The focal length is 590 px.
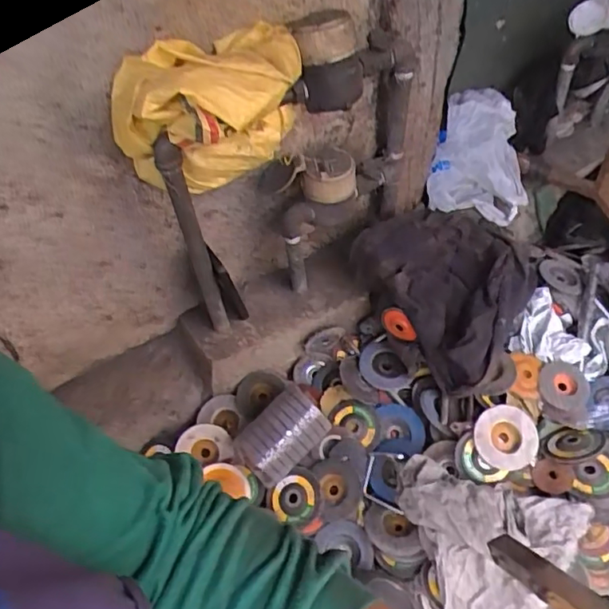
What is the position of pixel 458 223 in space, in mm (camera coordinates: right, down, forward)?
(270, -143, 1028)

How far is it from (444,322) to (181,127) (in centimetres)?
52.8

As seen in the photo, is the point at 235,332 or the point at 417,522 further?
the point at 235,332

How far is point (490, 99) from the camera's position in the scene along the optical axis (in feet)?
3.882

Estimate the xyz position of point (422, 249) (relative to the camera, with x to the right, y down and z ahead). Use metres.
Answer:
(0.209, -0.097, 1.036)

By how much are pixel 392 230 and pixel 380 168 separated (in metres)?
0.106

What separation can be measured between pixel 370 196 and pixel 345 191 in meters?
0.206

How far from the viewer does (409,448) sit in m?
0.979

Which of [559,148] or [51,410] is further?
[559,148]

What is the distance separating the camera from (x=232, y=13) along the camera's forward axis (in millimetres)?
745

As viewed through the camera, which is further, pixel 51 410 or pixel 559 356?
pixel 559 356

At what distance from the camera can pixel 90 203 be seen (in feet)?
2.676

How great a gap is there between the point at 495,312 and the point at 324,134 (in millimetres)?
417

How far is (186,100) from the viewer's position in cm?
64.6

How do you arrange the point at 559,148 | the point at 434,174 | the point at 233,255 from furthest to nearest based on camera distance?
the point at 559,148 > the point at 434,174 > the point at 233,255

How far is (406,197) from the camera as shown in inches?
47.22

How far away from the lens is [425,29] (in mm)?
912

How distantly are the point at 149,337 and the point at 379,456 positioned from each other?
45.6cm

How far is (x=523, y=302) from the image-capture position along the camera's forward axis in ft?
3.330

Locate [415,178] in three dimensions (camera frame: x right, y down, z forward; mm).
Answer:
(219, -249, 1158)

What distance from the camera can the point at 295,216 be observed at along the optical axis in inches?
38.69

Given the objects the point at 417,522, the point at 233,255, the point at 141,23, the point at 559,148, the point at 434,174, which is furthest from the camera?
the point at 559,148
